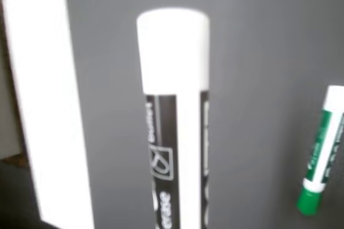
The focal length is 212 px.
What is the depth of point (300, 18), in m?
0.165
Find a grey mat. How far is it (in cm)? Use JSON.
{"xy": [260, 51], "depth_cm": 18.4}
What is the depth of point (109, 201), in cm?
32.5
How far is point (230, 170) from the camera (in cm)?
22.8
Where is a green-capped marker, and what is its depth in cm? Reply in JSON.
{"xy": [325, 149], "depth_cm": 16.3}
